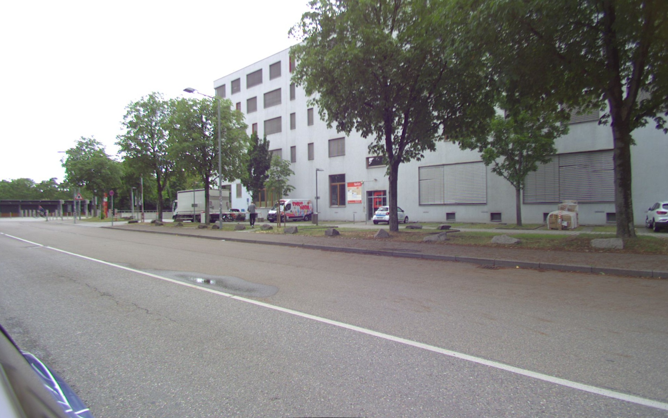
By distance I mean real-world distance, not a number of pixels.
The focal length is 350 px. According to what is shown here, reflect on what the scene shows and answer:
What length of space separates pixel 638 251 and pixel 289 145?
36.5 m

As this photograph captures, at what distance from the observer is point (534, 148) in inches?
827

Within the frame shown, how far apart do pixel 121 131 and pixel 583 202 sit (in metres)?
36.7

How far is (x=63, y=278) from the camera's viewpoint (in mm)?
8074

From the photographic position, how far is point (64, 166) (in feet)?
148

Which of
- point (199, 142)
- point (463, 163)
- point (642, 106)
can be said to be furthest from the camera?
point (463, 163)

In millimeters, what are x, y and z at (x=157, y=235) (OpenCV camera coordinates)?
(-10322, 1640, 20861)

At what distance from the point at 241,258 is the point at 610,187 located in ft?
80.5

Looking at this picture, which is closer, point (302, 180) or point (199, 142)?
point (199, 142)

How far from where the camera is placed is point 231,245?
14.8 m

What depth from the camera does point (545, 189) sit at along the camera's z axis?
2509cm

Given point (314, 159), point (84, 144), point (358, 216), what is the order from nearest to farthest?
1. point (358, 216)
2. point (314, 159)
3. point (84, 144)

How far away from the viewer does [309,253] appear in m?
11.8

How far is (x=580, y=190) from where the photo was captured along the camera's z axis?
2383 centimetres

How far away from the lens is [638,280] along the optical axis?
667 cm

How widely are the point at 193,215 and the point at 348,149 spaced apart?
17839mm

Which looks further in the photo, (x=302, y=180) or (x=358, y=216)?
(x=302, y=180)

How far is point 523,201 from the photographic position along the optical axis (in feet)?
85.4

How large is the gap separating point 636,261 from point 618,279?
1661 millimetres

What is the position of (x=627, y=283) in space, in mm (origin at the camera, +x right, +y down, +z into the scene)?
(5505, 1343, 6397)

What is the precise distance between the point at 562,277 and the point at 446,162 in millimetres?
23872

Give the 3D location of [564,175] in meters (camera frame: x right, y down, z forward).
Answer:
(16.59, -2.19, 24.43)

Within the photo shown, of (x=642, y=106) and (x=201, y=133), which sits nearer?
(x=642, y=106)
